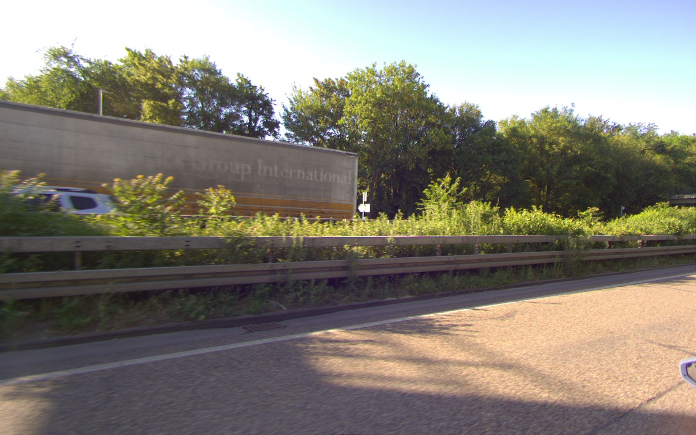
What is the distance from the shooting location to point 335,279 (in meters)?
7.06

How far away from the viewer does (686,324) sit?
18.1ft

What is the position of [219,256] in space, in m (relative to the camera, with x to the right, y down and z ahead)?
(-2.17, 0.57, 5.89)

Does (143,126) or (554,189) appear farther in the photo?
(554,189)

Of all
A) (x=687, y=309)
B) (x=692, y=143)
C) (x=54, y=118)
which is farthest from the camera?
(x=692, y=143)

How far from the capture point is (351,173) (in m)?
15.8

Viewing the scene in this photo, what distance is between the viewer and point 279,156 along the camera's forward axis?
46.2 ft

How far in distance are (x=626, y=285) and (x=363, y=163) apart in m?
10.4

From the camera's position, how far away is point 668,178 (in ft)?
170

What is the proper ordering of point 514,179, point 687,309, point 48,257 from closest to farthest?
point 48,257 → point 687,309 → point 514,179

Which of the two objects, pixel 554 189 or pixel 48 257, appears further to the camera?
pixel 554 189

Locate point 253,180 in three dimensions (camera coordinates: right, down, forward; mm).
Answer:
(-3688, -1452, 13501)

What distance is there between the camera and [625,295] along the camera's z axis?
7642 mm

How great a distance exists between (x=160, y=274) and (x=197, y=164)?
8.26 meters

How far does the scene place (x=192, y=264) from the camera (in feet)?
18.0

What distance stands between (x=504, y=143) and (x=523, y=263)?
31.1m

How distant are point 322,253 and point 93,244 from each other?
11.7 feet

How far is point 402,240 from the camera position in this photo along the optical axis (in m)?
7.54

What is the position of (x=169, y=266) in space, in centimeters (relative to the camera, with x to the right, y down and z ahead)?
(-257, 63, 507)

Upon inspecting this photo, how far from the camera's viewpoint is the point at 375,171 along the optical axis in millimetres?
16434

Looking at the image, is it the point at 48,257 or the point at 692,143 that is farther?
the point at 692,143

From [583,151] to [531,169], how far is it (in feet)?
20.2

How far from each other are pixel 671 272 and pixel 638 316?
7.69 m
